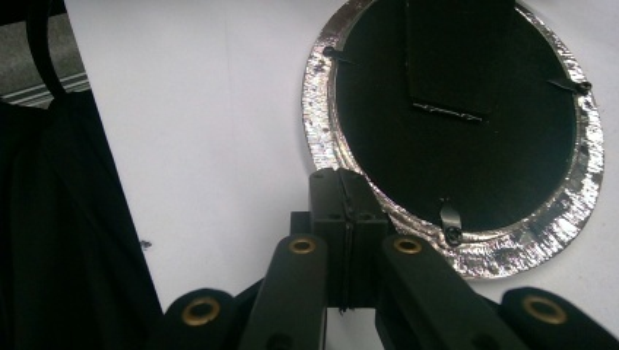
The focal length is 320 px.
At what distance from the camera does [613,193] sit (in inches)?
4.82

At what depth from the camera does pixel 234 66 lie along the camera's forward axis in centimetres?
15.3

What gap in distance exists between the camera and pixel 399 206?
11.3cm

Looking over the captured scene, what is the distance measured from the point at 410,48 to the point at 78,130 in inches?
8.91

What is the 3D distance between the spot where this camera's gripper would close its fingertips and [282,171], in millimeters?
23

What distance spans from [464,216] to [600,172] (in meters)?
0.07

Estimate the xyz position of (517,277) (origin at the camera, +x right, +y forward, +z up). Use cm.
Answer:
(6.9, 10.5, -3.4)

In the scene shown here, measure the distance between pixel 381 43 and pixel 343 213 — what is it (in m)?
0.11

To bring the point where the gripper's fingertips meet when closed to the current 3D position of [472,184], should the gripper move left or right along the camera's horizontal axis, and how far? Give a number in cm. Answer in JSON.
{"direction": "right", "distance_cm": 5.3}

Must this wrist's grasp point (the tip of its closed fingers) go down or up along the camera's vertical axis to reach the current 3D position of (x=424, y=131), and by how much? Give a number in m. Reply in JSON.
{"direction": "up", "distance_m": 0.024}

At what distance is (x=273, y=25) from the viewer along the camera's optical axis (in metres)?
0.17

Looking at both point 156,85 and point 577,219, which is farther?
point 156,85

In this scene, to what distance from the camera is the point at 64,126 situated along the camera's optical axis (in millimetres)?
224

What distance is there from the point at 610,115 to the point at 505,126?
0.183ft

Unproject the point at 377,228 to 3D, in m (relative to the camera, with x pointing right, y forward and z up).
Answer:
(0.015, 0.069, -0.012)

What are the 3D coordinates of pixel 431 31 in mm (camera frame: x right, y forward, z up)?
(60, 154, 70)

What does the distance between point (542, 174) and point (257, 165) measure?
111mm

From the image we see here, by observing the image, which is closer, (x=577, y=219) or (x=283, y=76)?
(x=577, y=219)

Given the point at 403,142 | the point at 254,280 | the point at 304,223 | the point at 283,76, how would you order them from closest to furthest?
the point at 304,223
the point at 254,280
the point at 403,142
the point at 283,76

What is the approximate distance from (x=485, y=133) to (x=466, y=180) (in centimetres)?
2.5

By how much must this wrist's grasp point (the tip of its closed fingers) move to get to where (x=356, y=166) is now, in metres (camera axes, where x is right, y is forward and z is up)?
(0.009, 0.009, 0.009)

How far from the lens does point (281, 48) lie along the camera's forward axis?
0.528 ft

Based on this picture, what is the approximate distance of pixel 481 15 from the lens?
16.3cm

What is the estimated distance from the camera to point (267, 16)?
0.17 meters

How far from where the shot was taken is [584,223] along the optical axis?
115 mm

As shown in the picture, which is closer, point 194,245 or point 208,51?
point 194,245

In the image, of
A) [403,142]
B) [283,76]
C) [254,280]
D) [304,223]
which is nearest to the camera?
[304,223]
